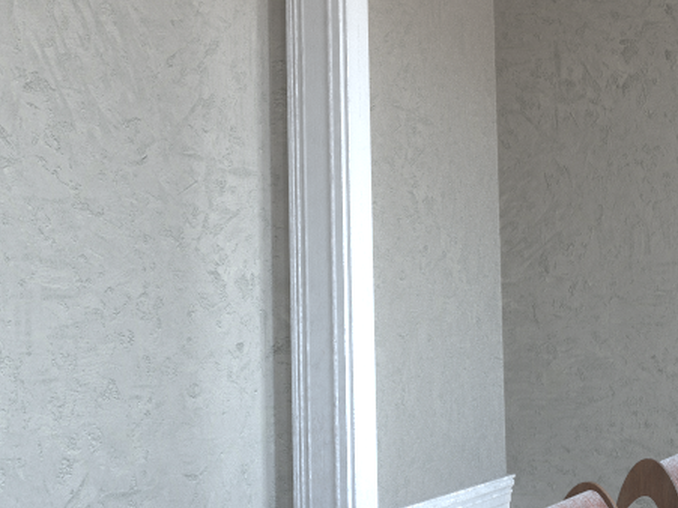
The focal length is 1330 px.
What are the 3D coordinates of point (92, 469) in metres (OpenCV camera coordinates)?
(-0.64, 0.56, 3.57)

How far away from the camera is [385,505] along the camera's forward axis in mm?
5233

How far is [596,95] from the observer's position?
21.2 ft

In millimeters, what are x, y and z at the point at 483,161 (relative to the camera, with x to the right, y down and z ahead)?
(705, -453, 6481)

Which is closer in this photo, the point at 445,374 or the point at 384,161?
the point at 384,161

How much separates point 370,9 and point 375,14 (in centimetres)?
5

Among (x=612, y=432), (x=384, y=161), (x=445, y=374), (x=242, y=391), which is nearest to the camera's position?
(x=242, y=391)

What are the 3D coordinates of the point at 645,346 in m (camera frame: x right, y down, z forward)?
(1.47, 0.45, 6.28)

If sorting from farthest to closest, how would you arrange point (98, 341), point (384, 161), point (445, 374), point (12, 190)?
point (445, 374), point (384, 161), point (98, 341), point (12, 190)

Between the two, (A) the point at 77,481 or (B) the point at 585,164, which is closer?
(A) the point at 77,481

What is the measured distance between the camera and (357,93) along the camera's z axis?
177 inches

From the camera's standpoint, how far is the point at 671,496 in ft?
6.71

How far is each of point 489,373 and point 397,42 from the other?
68.8 inches

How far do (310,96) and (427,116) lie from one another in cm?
147

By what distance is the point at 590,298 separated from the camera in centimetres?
642

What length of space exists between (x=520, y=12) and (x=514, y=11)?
0.11 ft

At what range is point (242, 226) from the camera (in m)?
4.34

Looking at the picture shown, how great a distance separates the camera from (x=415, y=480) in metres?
5.52

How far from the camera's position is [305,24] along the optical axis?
14.7 ft

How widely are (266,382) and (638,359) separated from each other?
98.6 inches

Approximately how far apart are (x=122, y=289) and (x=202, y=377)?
18.7 inches

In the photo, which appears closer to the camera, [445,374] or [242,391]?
[242,391]

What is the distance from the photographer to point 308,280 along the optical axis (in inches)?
174
